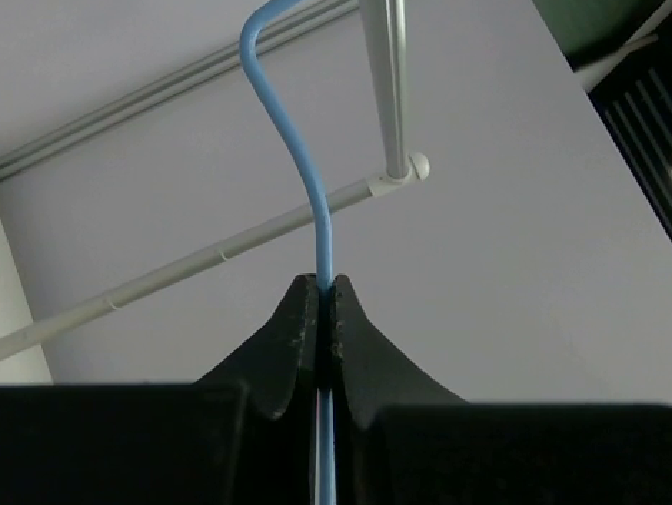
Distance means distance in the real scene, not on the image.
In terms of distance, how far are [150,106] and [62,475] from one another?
97.2 centimetres

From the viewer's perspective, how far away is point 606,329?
0.821 metres

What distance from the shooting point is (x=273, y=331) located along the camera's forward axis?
0.105m

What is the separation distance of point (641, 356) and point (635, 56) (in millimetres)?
2341

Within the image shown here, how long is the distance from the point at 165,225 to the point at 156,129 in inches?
6.48

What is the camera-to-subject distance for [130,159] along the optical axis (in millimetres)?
922

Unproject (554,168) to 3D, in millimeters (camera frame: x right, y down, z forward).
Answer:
(329, -128, 846)

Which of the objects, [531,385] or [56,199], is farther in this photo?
[56,199]

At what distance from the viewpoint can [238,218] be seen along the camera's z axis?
89.6 centimetres

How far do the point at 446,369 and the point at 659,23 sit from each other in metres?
2.289

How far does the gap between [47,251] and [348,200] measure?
2.018 feet

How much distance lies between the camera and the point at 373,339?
10.0 centimetres

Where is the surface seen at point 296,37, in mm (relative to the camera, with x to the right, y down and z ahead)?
(-65, -354, 900)

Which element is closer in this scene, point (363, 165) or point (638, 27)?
point (363, 165)

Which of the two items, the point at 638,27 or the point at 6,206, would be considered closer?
the point at 6,206

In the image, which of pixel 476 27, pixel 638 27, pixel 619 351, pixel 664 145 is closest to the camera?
pixel 619 351

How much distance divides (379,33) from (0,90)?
28.16 inches

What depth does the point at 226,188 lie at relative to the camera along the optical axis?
0.902 m

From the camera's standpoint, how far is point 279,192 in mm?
892

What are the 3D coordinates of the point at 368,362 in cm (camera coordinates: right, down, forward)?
(0.5, 1.7, 9.0)

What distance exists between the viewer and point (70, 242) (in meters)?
0.920

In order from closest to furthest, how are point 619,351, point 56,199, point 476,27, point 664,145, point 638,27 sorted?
1. point 619,351
2. point 476,27
3. point 56,199
4. point 638,27
5. point 664,145

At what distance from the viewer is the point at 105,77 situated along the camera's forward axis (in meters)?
0.825
